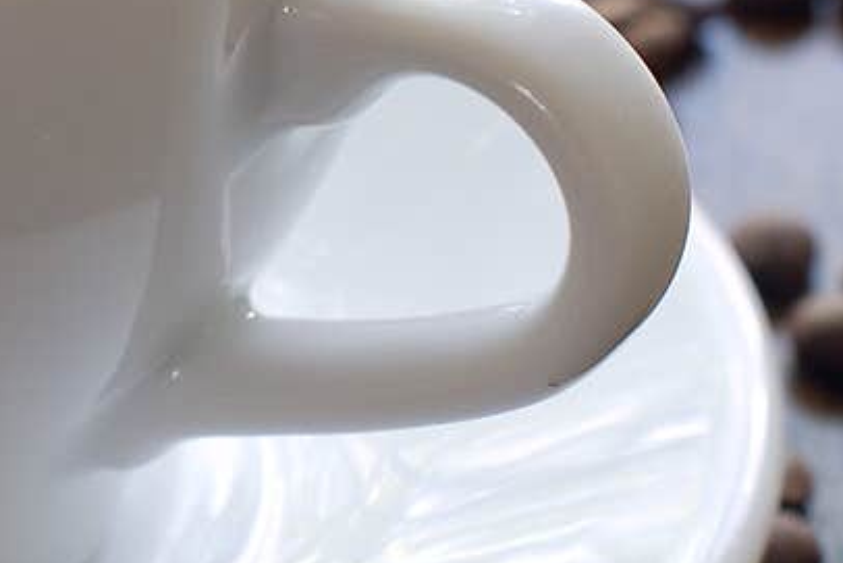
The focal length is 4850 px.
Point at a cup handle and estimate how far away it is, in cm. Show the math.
Pixel: (474, 343)
Opposite edges: (133, 458), (599, 19)
Size in pixels = √((599 - 133)² + (458 - 19)²) = 640 px
True size ≈ 3.7 cm
Depth = focal length × true size / size in pixels = 4850 × 3.7 / 640 = 28.0 cm
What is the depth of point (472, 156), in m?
0.342
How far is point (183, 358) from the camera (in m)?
0.296
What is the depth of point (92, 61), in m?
0.273
